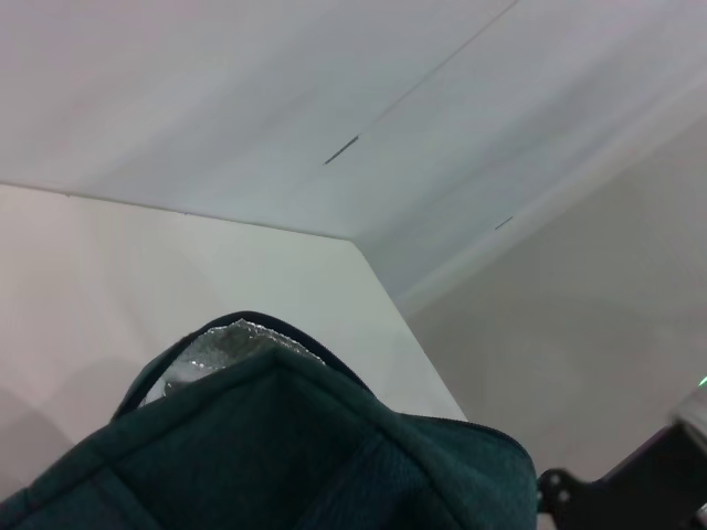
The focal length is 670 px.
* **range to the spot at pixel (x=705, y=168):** 1528 millimetres
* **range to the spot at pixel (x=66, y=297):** 421 millimetres
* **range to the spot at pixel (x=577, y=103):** 937 millimetres
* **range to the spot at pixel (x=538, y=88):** 810 millimetres
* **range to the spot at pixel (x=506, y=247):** 1609 millimetres
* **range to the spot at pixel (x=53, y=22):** 351 millimetres
